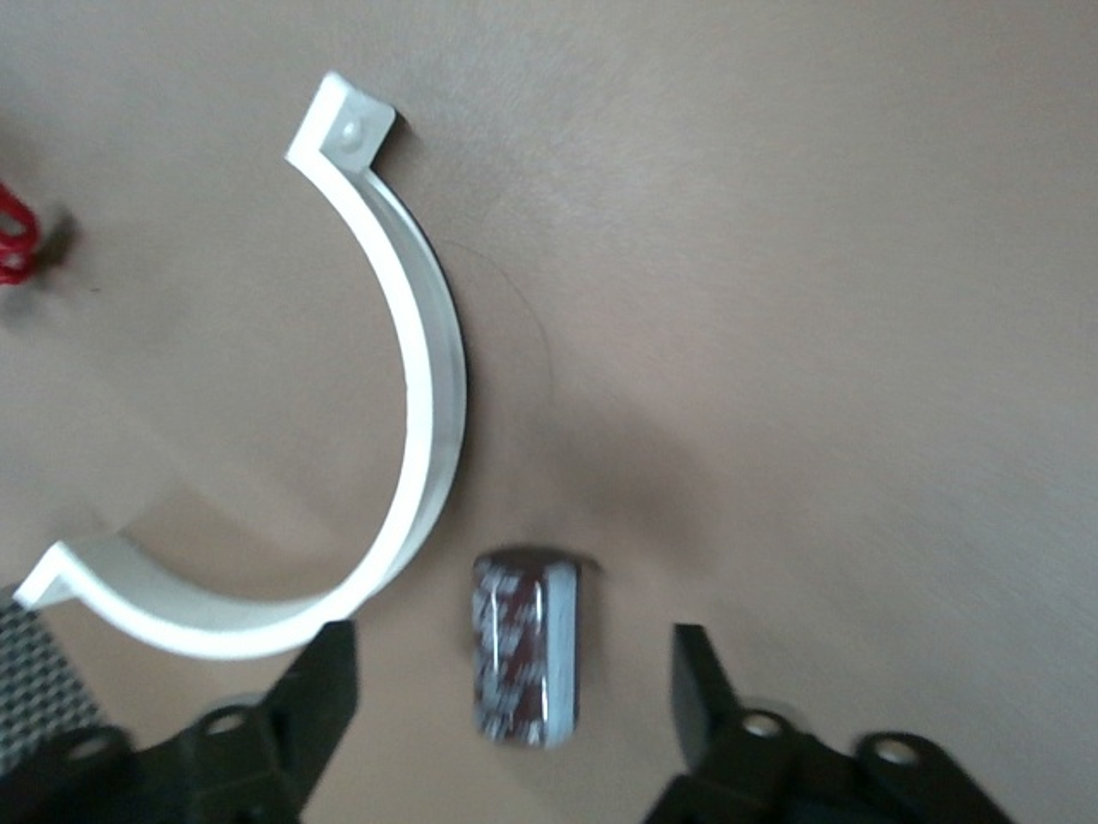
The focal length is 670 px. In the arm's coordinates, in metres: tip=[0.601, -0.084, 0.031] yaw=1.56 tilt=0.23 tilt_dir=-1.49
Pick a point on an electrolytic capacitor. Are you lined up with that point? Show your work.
Electrolytic capacitor: pixel (524, 587)
Spot straight below the gripper: (521, 656)
Offset right in the image ≈ 0.001 m
Offset up in the image ≈ 0.018 m
Image right, in the arm's axes = (cos(yaw), sin(yaw)) = (cos(1.56), sin(1.56)) = (0.011, 1.000)
Image up, in the arm's axes = (-sin(yaw), cos(yaw)) = (-1.000, 0.011)
Move = offset right × image right + offset up × image up = 0.001 × (0.011, 1.000) + 0.018 × (-1.000, 0.011) = (-0.018, 0.001) m
Target = tip + move = (0.601, -0.084) + (-0.018, 0.001) = (0.583, -0.083) m
Distance to move = √((-0.018)² + 0.001²) = 0.018 m
Lined up (within 0.02 m)? 0.018 < 0.02, so yes
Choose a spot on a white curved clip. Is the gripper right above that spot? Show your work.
White curved clip: pixel (108, 574)
Spot straight below the gripper: (521, 656)
Offset right in the image ≈ -0.144 m
Offset up in the image ≈ 0.008 m
Image right, in the arm's axes = (cos(yaw), sin(yaw)) = (cos(1.56), sin(1.56)) = (0.011, 1.000)
Image up, in the arm's axes = (-sin(yaw), cos(yaw)) = (-1.000, 0.011)
Move = offset right × image right + offset up × image up = -0.144 × (0.011, 1.000) + 0.008 × (-1.000, 0.011) = (-0.010, -0.144) m
Target = tip + move = (0.601, -0.084) + (-0.010, -0.144) = (0.591, -0.228) m
Distance to move = √((-0.010)² + (-0.144)²) = 0.144 m
Lined up (within 0.02 m)? 0.144 ≥ 0.02, so no
